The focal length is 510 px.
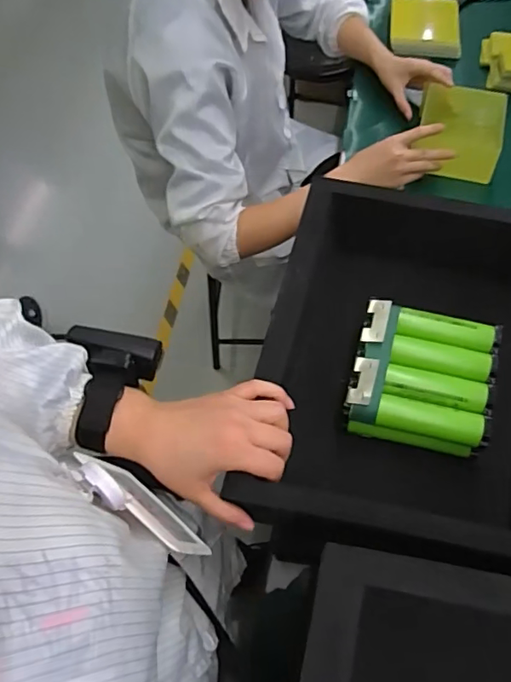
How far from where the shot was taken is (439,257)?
1.932 feet

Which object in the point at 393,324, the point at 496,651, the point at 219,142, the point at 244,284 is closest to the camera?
the point at 496,651

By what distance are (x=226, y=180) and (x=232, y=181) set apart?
0.036ft

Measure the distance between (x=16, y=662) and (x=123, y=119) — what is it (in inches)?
36.26

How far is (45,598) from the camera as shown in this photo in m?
0.222

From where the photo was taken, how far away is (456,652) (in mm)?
340

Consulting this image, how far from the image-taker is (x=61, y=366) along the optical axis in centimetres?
40.8

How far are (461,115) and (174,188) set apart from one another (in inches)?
20.94

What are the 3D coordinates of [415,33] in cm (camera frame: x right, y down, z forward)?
(34.2, -61.7, 107.8)

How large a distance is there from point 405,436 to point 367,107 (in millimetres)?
754

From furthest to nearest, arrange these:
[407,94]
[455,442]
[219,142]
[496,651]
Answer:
1. [407,94]
2. [219,142]
3. [455,442]
4. [496,651]

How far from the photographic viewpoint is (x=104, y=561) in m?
0.252

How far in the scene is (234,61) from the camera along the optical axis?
31.81 inches

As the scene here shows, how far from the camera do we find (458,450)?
1.555 ft

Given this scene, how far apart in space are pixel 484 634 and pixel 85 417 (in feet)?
1.134

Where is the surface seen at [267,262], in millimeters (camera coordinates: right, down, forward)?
(41, -152, 1089)

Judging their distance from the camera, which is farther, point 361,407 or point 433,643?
point 361,407

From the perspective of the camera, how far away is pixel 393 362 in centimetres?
50.0

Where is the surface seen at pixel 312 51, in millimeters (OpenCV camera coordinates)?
(183, -778, 1496)

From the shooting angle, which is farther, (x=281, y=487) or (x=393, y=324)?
(x=393, y=324)

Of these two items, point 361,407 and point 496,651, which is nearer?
point 496,651

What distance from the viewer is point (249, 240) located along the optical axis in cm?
86.7

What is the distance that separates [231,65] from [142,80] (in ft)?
0.426
